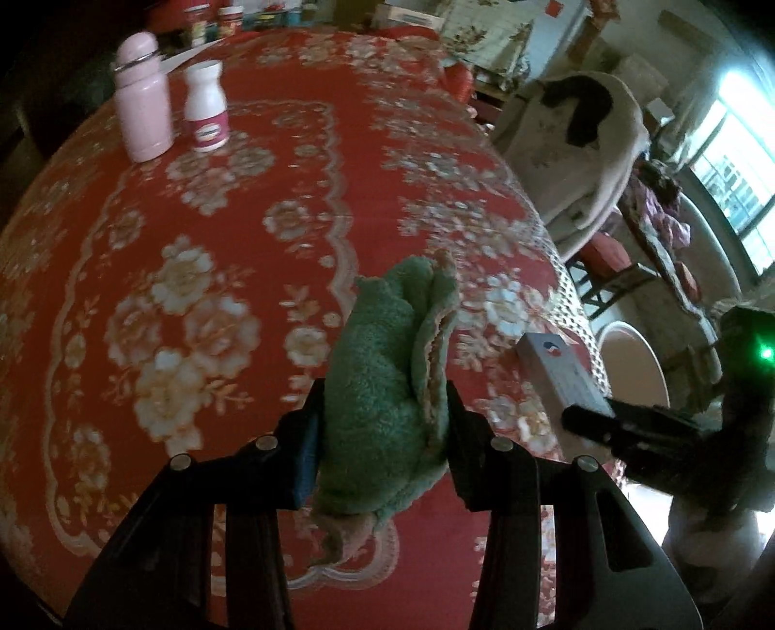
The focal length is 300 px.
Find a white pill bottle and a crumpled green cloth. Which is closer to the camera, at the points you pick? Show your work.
White pill bottle: pixel (208, 109), depth ≈ 22.1 cm
Crumpled green cloth: pixel (387, 368), depth ≈ 10.0 cm
Compare the depths: 10.0 < 22.1
Answer: crumpled green cloth
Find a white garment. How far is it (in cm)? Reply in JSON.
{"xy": [581, 145], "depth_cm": 53.7}
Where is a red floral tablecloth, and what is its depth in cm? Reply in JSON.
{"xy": [218, 271], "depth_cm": 20.3}
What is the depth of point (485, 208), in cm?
32.2
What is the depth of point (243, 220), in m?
0.23
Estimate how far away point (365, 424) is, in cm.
8.9
